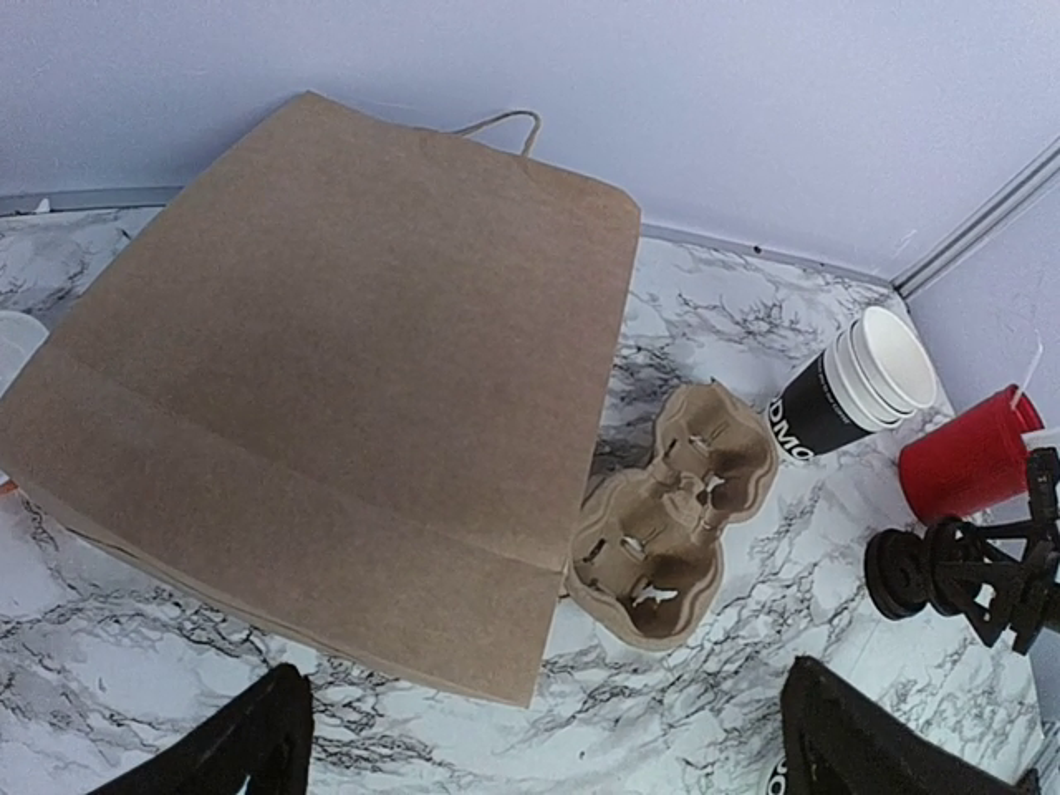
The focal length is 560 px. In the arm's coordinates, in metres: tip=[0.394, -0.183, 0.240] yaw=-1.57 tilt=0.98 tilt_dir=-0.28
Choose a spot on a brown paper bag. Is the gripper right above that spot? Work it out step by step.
Brown paper bag: pixel (332, 365)
Spot straight below the gripper: (431, 690)
Offset right in the image ≈ -0.053 m
Offset up in the image ≈ 0.133 m
Image right, in the arm's axes = (cos(yaw), sin(yaw)) = (cos(-1.57), sin(-1.57)) = (0.001, -1.000)
Image up, in the arm's axes = (-sin(yaw), cos(yaw)) = (1.000, 0.001)
Move = offset right · image right + offset up · image up = -0.053 · (0.001, -1.000) + 0.133 · (1.000, 0.001) = (0.133, 0.053) m
Target = tip + move = (0.394, -0.183) + (0.133, 0.053) = (0.527, -0.130) m
Distance to move = √(0.133² + 0.053²) = 0.143 m
Lined up (within 0.02 m)? 0.143 ≥ 0.02, so no
